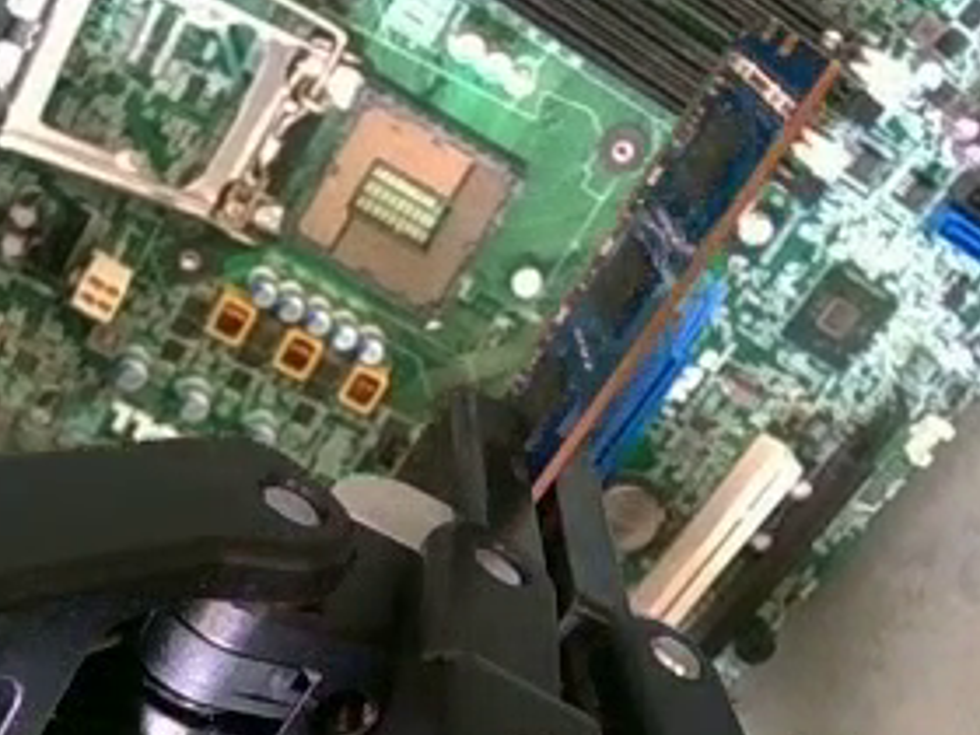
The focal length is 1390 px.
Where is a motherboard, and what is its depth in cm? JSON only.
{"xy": [460, 61], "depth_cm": 31.1}
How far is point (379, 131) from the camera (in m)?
0.316
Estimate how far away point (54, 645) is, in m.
0.095
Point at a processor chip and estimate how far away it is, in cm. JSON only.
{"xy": [404, 204], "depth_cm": 32.8}
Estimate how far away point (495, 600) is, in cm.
12.1
